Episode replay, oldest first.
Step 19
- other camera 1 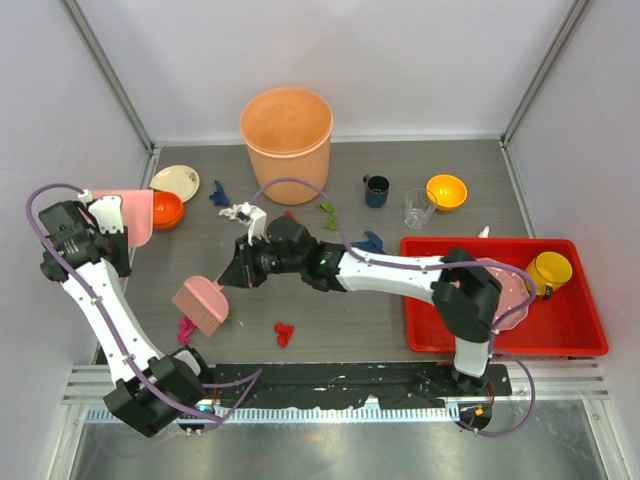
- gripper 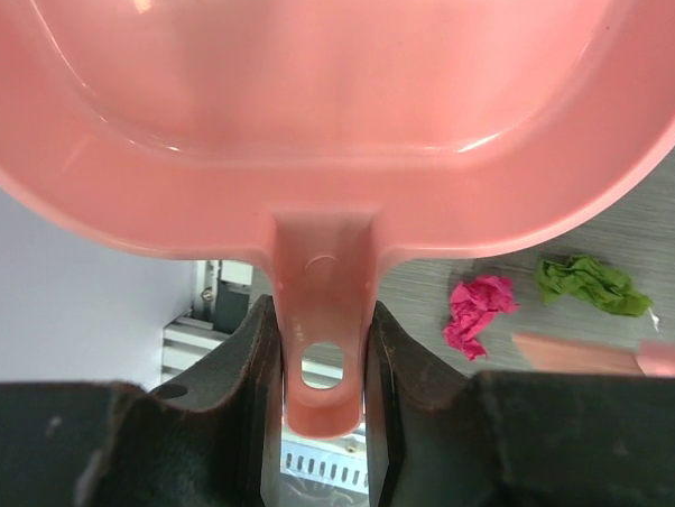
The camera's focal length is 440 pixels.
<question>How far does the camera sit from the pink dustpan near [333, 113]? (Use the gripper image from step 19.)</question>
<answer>10.9 cm</answer>
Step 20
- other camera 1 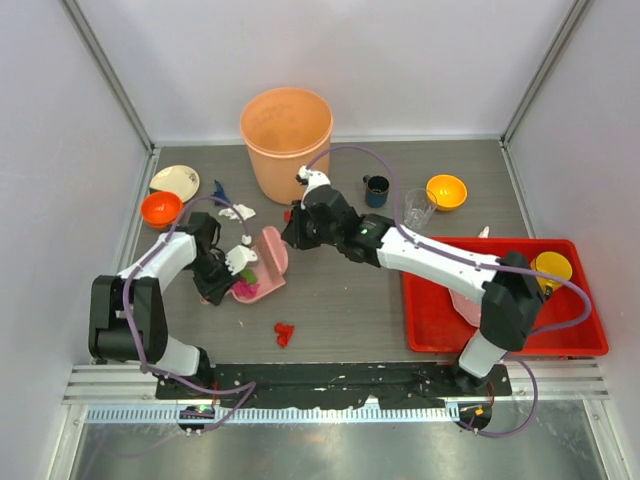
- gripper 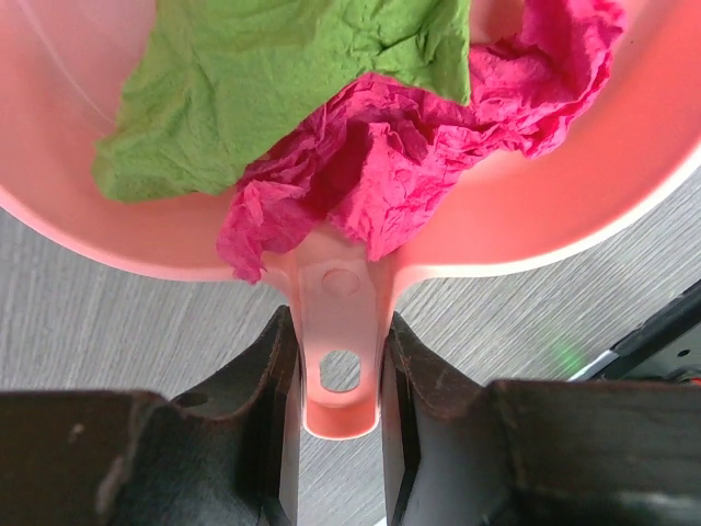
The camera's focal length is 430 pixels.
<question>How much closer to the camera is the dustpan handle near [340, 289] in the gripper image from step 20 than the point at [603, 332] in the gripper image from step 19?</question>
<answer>23.1 cm</answer>
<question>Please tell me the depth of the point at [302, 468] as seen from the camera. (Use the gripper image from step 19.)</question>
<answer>42.1 cm</answer>
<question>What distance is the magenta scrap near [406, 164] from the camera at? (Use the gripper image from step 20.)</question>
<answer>8.7 cm</answer>
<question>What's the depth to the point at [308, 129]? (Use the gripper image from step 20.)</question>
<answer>8.6 cm</answer>
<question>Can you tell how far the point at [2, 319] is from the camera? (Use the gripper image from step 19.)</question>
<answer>22.6 cm</answer>
